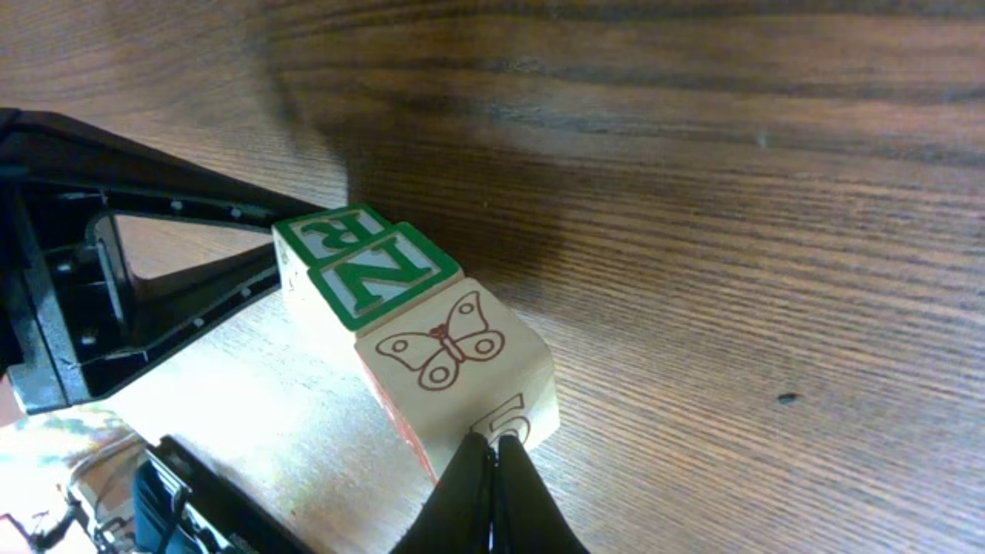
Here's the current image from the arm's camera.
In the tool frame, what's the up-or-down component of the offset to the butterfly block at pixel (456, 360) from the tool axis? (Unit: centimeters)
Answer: up 1.5 cm
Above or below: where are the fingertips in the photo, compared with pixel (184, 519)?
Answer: above
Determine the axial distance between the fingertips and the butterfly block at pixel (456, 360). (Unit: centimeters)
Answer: 1.0 cm
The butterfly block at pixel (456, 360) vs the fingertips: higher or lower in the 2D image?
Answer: higher
